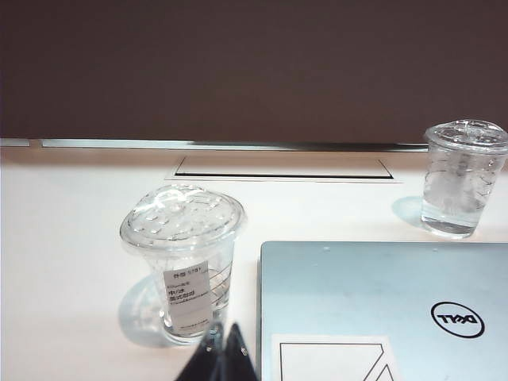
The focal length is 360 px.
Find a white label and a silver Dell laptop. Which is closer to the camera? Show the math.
White label: at (187, 285), depth ~ 26.8 cm
Silver Dell laptop: at (425, 299), depth ~ 32.5 cm
Compare the depths: 26.8 < 32.5
Closer: white label
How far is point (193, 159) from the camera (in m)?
0.70
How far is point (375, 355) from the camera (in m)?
0.27
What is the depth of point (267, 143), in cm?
73.9
